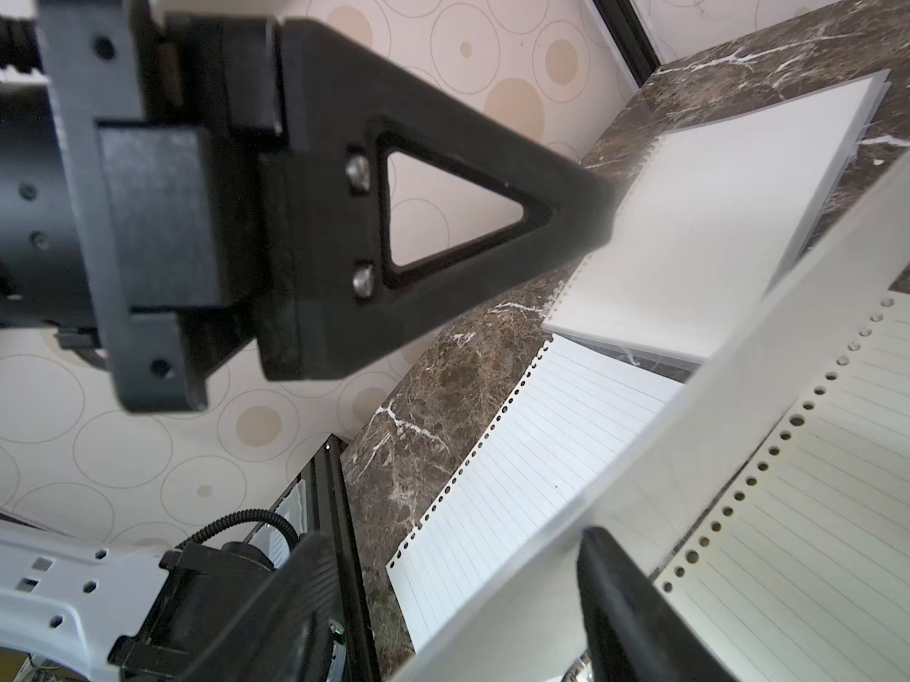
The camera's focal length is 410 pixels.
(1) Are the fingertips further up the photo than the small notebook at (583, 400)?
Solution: no
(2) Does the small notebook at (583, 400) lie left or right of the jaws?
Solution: right
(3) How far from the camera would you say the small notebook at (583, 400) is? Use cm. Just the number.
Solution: 32.5
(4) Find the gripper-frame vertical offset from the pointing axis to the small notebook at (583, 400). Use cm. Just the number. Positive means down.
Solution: 11.4
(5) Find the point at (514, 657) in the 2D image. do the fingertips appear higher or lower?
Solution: higher
